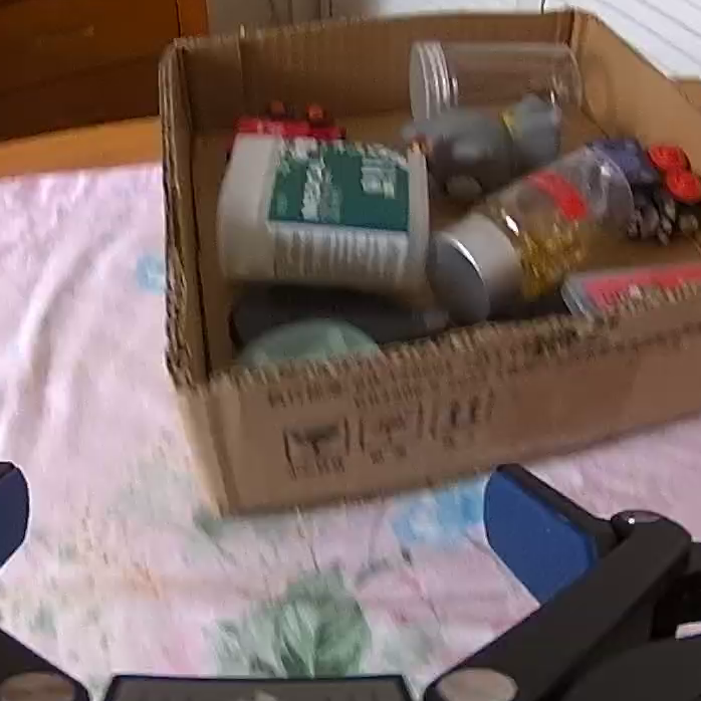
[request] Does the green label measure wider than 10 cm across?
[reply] no
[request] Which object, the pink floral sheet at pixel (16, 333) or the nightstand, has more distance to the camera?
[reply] the nightstand
